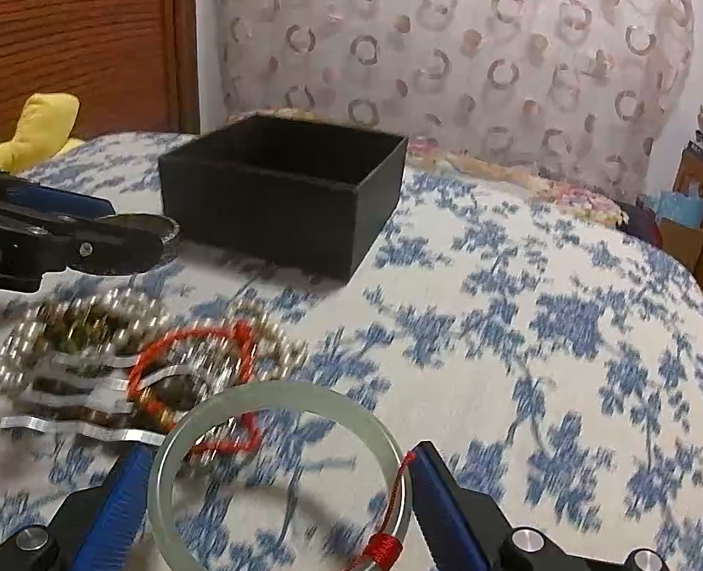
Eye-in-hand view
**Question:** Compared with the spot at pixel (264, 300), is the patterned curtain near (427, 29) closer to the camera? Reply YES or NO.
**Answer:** NO

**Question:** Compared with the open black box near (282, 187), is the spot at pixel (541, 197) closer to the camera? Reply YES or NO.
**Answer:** NO

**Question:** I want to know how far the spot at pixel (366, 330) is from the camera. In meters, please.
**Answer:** 0.222 meters

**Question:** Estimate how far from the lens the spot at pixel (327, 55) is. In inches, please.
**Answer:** 78.5 inches

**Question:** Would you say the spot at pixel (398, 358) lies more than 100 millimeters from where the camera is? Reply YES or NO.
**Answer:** YES

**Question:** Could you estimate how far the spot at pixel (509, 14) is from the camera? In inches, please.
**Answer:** 65.6 inches

